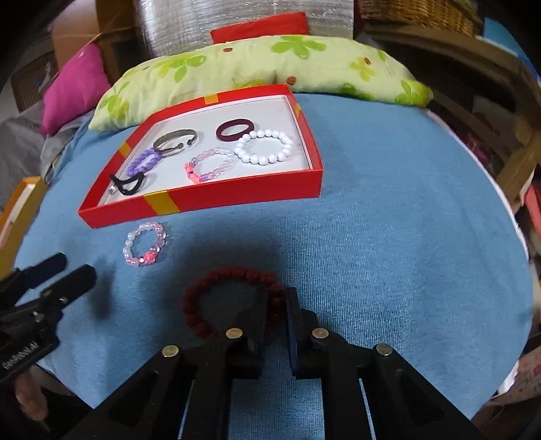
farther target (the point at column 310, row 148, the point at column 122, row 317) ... The point at column 310, row 148
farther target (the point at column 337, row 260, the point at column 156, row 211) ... The point at column 156, row 211
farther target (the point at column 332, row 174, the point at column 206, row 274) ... The point at column 332, row 174
